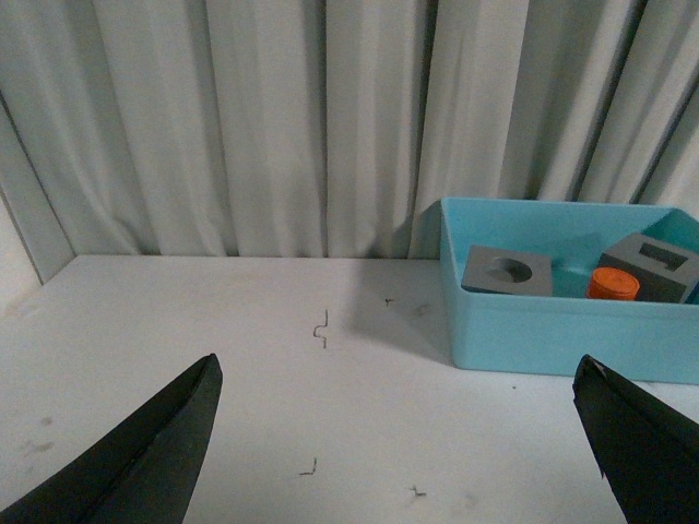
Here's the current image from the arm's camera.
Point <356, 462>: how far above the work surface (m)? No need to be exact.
It's 0.00 m up.
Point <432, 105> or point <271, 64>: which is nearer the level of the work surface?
Point <432, 105> is lower.
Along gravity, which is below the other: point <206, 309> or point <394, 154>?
Point <206, 309> is lower.
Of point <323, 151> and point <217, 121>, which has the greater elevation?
Point <217, 121> is higher.
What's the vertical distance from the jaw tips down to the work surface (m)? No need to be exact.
The drop is 0.27 m.
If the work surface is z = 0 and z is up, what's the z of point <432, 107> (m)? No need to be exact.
It's 0.22 m up.
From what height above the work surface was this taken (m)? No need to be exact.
It's 0.34 m up.
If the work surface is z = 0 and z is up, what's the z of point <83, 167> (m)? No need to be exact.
Its height is 0.15 m.
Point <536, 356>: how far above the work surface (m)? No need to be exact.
It's 0.03 m up.
